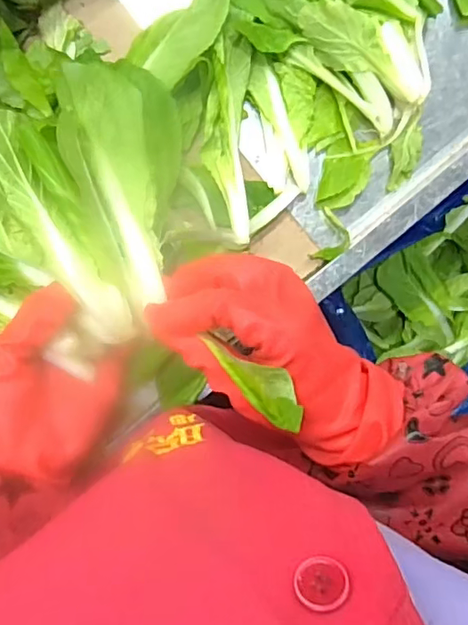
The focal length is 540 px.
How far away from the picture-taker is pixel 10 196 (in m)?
0.271

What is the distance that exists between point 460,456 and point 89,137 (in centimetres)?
27.7

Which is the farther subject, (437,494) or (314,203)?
(314,203)

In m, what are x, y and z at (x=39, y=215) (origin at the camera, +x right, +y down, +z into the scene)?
(-0.103, -0.051, 0.279)

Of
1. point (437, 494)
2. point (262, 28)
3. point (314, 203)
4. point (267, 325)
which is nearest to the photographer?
point (267, 325)

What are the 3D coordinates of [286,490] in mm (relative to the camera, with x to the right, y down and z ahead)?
(22, 74, 241)

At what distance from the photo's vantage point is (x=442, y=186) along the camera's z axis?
16.39 inches

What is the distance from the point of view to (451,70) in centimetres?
42.6

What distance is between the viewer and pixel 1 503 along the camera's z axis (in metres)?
0.278

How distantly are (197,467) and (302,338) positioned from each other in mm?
80

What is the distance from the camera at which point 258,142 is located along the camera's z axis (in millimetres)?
411

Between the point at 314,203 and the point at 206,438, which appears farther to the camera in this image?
the point at 314,203

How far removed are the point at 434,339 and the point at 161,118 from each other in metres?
0.512

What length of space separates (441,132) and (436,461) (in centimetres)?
27.2

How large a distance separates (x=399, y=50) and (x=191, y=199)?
19.3cm

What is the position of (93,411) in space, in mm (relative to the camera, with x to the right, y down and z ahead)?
(-82, 56, 321)

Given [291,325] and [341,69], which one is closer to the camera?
[291,325]

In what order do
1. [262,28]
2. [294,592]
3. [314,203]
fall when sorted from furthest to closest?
1. [314,203]
2. [262,28]
3. [294,592]

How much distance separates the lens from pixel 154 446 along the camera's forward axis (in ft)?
0.974

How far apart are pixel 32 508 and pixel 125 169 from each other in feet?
0.642

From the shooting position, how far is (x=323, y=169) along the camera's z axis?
422mm

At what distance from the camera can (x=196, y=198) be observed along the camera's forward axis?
40.4 centimetres

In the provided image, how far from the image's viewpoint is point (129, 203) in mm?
322
